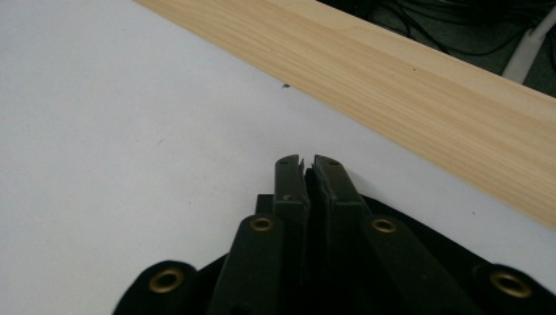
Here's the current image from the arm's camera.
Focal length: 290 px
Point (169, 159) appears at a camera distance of 13 cm.
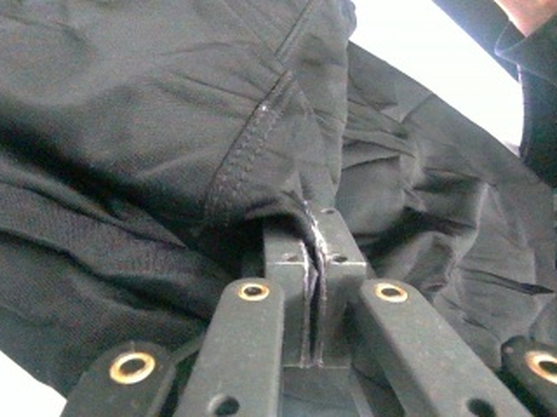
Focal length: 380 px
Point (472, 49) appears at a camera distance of 35 cm.
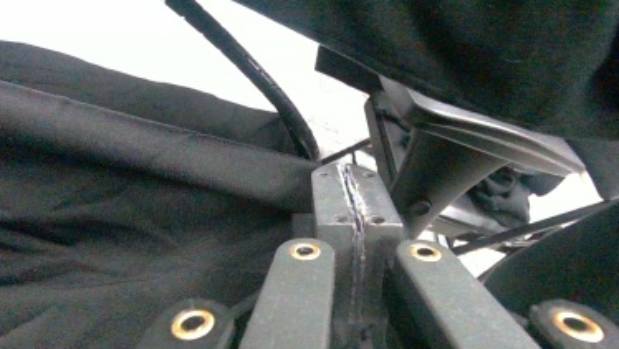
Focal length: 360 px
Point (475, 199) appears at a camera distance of 78 cm.
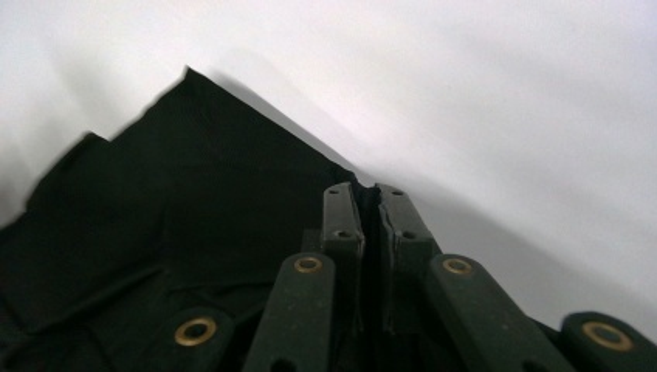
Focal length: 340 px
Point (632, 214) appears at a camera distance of 10 cm.
